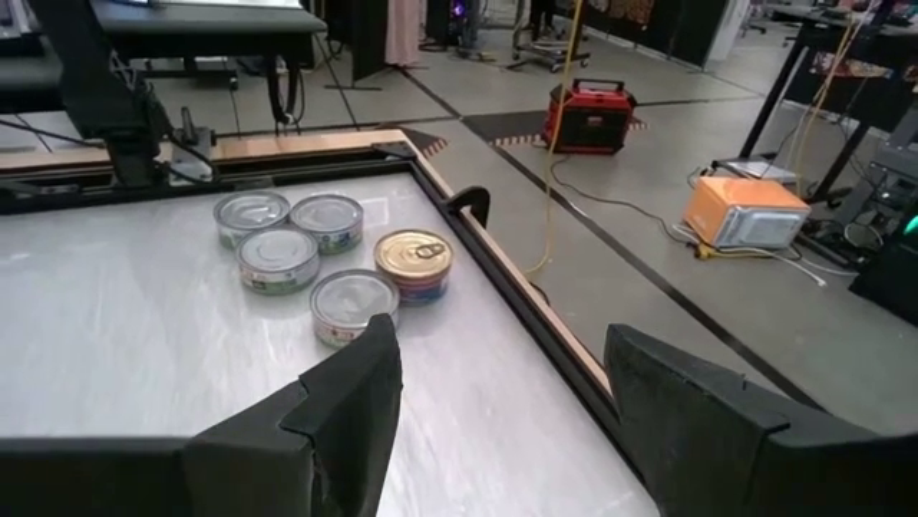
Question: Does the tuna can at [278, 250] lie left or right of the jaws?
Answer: Left

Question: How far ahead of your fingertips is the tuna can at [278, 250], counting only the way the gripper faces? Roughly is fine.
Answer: 0.38 meters

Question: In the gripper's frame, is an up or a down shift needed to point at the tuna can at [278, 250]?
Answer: Down

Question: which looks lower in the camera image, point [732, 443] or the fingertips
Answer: Point [732, 443]

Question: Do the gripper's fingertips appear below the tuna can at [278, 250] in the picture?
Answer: Yes

